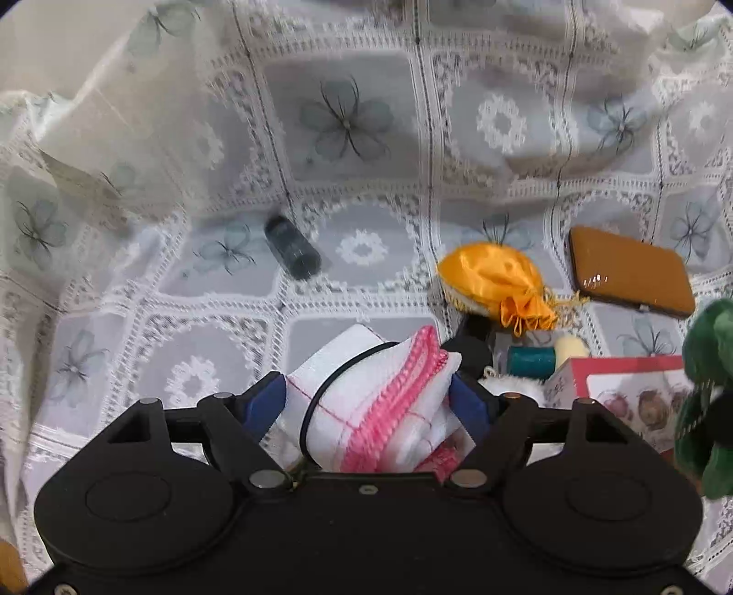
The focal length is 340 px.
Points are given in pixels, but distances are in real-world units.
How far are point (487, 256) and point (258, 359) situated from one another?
0.174 m

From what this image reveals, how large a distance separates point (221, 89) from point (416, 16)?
0.500ft

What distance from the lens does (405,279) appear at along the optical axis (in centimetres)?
27.8

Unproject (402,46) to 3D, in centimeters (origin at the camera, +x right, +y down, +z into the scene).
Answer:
(2.3, -17.8, 19.3)

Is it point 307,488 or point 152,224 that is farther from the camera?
point 152,224

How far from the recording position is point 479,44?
0.627 feet

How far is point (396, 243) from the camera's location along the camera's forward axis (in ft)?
0.995

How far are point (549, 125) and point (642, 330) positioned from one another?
0.652 ft

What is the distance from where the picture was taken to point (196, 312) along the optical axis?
252 mm

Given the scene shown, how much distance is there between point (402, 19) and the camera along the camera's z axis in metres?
0.180

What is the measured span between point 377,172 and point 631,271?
10.07 inches

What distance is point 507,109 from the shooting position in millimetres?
225

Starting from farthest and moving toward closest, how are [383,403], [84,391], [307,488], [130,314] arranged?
1. [130,314]
2. [84,391]
3. [383,403]
4. [307,488]

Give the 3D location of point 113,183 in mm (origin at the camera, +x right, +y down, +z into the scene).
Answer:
(-250, -112, 250)

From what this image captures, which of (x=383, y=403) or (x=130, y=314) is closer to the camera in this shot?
(x=383, y=403)

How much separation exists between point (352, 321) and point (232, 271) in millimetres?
117

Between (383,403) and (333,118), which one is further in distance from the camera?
(333,118)

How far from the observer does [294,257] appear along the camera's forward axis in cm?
26.5

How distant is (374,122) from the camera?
0.742ft

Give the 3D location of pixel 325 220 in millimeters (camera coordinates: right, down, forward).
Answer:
(-42, -73, 311)

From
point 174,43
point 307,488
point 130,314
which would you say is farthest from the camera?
point 130,314

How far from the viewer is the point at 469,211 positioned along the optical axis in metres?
0.294

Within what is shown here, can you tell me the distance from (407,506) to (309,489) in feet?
0.062
